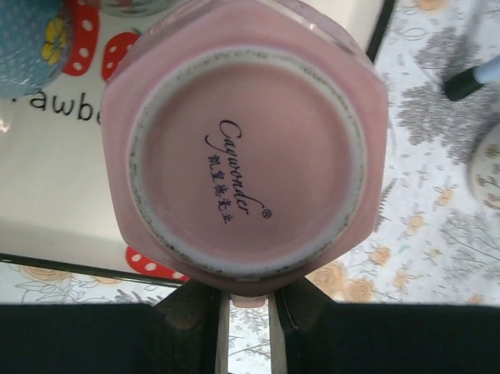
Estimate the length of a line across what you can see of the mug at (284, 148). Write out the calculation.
Actual span: about 5.7 cm
Edges: (104, 148), (384, 148)
Apparent span = 384 - 104 = 280 px
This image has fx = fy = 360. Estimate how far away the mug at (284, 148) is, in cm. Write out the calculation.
Depth = focal length * actual span / apparent span = 360 * 5.7 / 280 = 7.3 cm
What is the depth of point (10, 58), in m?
0.15
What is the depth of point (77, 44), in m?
0.21
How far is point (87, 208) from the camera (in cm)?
23.8
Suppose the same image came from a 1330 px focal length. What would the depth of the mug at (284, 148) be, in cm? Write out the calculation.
Depth = focal length * actual span / apparent span = 1330 * 5.7 / 280 = 27.1 cm
